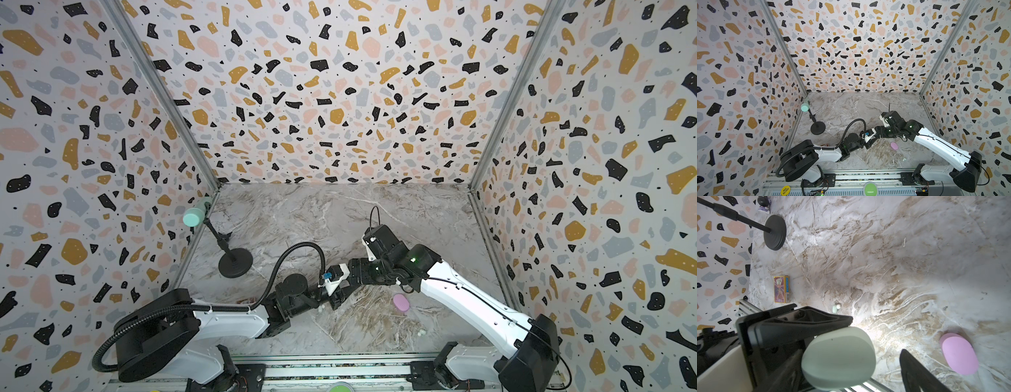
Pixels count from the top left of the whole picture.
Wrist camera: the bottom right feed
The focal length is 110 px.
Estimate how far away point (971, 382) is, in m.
0.20
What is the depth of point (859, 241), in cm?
27.5
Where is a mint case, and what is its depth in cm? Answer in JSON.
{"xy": [839, 359], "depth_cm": 8.4}
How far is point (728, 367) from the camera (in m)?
0.09
